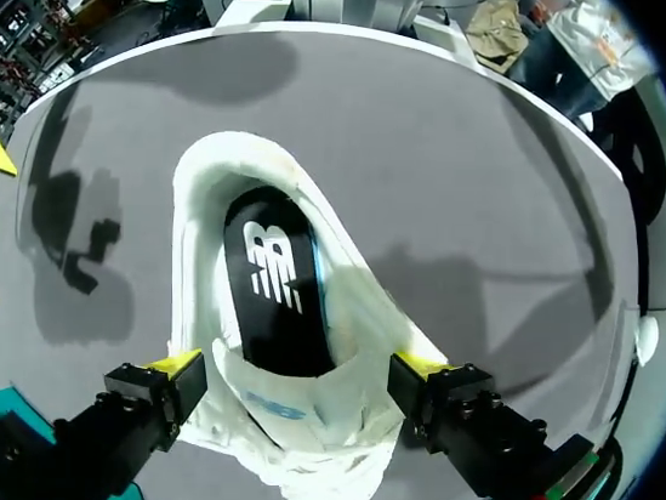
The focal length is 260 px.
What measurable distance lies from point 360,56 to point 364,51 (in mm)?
14

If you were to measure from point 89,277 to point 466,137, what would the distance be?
0.440 meters

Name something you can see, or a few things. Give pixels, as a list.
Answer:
- shoe (294, 460)
- black insole (277, 283)

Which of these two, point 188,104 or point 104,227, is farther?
point 188,104

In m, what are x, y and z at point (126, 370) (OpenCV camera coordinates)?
(-0.065, 0.038, 0.056)

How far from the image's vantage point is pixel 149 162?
8.00 inches

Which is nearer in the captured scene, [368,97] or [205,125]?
[205,125]

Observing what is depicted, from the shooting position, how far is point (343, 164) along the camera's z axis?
0.720ft

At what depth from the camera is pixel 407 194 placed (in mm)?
221

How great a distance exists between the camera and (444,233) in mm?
220

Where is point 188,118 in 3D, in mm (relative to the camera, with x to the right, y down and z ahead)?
(-147, -142, 214)

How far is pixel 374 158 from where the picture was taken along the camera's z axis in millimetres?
223

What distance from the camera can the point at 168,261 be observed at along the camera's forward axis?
0.193 meters

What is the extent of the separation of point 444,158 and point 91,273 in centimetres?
38.8

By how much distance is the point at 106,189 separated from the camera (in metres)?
0.194

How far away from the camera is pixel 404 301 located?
207mm

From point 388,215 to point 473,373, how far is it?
0.163 metres

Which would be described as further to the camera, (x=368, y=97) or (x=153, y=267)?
(x=368, y=97)
